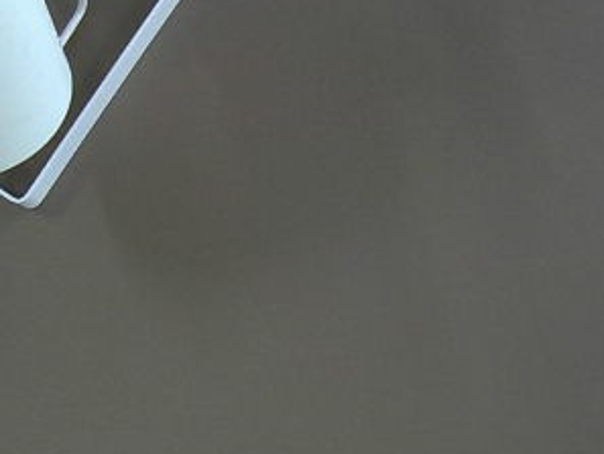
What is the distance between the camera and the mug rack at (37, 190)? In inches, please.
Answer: 15.7 in
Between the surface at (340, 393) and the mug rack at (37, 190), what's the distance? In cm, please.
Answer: 15.1 cm
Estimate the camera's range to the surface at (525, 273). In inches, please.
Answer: 14.9 in
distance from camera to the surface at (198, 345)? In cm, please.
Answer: 38.5 cm
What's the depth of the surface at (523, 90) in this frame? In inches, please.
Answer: 15.4 in
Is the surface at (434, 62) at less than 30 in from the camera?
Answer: yes
